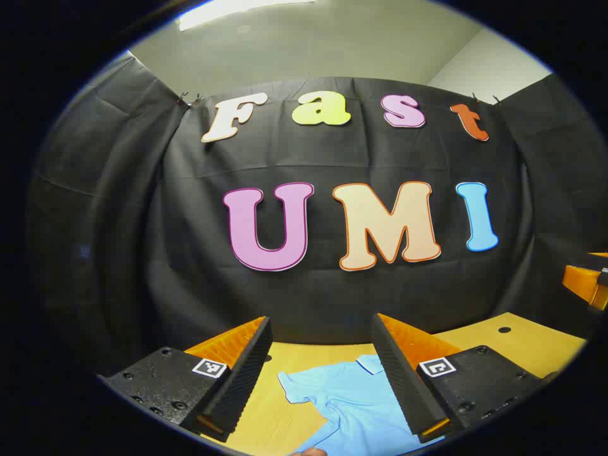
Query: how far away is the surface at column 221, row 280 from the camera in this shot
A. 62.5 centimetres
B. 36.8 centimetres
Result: A
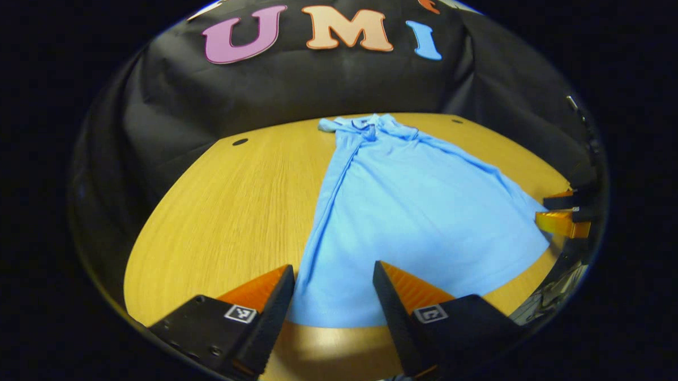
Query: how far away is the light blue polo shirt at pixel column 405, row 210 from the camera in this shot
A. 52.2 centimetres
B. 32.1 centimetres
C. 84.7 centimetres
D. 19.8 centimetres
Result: D
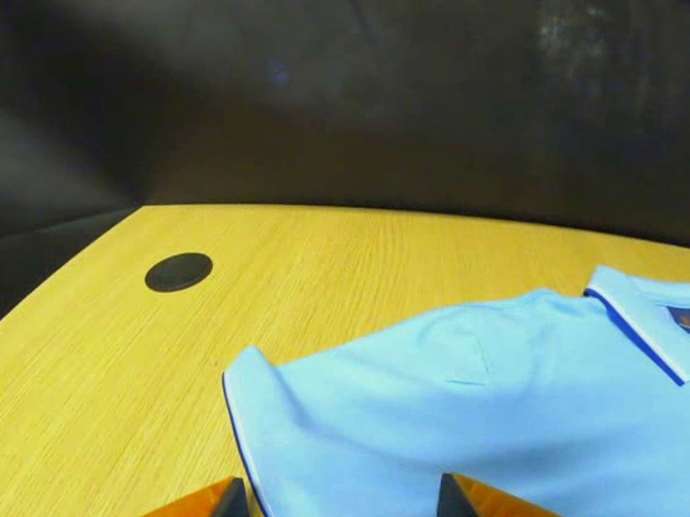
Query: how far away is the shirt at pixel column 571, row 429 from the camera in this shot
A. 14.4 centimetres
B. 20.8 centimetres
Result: A
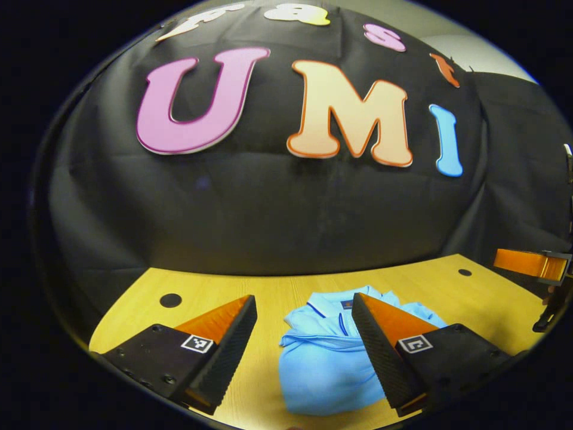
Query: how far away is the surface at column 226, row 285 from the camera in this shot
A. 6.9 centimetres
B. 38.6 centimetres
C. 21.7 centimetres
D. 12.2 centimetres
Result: B
